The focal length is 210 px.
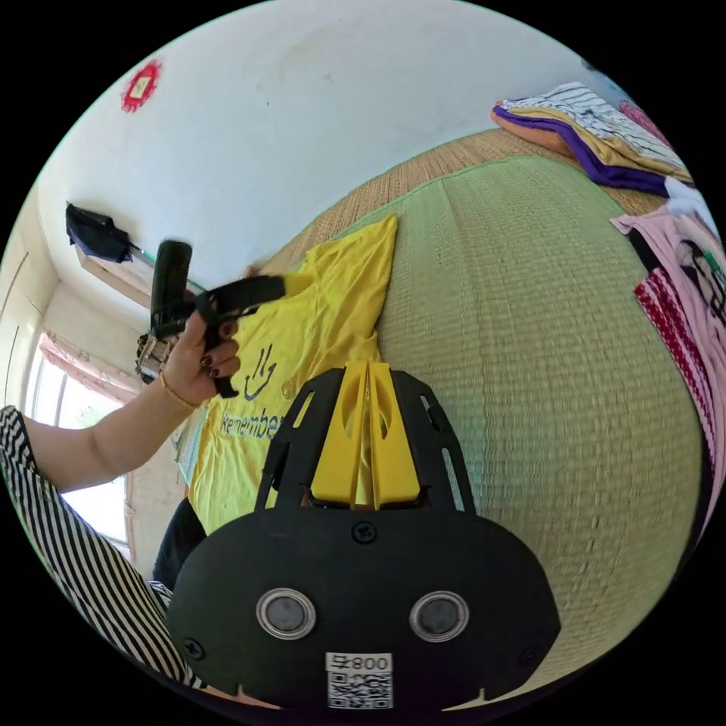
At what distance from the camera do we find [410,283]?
9.76 inches

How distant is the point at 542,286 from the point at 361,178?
68.8cm

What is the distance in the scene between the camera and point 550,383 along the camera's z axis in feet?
0.40

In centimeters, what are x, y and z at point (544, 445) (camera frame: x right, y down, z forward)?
(12.4, 5.2, 11.0)

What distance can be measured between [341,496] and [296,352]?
0.34 metres

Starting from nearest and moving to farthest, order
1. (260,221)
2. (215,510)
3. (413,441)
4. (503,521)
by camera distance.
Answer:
(413,441), (503,521), (215,510), (260,221)

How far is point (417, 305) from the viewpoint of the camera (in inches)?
9.00

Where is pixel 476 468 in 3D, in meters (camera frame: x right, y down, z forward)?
(0.082, 0.073, 0.135)

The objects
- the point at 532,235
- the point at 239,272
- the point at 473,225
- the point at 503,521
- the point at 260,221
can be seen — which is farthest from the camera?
the point at 239,272

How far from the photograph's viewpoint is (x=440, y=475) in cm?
6.3

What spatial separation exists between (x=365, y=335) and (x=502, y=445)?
7.12 inches

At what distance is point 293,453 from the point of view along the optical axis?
0.07m

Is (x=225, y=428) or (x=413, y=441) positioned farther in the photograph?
(x=225, y=428)

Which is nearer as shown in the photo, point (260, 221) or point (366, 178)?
point (366, 178)

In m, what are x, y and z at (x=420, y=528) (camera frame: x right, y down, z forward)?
(0.014, 0.041, 0.045)

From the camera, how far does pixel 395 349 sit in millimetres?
226

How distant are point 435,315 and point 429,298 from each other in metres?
0.03

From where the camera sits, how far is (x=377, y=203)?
1.366 feet

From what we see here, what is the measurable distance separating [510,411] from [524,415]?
0.01 meters

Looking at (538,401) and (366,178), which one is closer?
(538,401)

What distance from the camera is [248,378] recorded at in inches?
18.97

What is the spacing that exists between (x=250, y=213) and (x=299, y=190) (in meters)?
0.26

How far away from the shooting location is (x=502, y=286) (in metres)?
0.17
